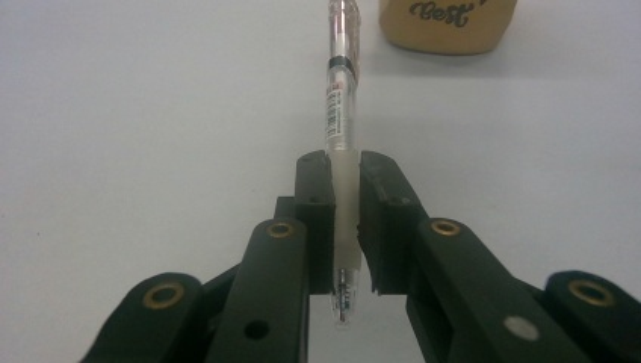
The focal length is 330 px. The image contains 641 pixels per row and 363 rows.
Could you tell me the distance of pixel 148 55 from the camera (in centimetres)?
26.0

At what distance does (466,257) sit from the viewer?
0.07 m

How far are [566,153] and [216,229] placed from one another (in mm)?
183

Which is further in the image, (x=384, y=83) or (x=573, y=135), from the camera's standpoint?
(x=384, y=83)

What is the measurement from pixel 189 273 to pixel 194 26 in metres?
0.21

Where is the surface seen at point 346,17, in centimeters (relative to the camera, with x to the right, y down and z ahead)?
(1.1, -6.8, 13.4)

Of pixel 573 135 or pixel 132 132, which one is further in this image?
pixel 132 132

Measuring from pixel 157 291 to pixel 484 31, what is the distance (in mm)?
207

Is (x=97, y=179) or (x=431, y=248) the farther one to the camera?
(x=97, y=179)

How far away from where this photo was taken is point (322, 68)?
0.727ft

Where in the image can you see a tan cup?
(448, 24)

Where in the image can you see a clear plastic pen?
(339,106)

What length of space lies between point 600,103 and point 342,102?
15.7 cm

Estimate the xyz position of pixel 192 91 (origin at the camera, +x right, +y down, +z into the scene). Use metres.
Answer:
(-0.089, -0.064, 0.230)

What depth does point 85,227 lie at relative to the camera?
185 millimetres

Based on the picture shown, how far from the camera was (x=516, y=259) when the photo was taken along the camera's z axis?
0.466ft

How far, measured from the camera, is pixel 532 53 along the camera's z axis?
0.20m

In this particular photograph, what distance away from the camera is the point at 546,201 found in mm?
153

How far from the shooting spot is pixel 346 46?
128 millimetres
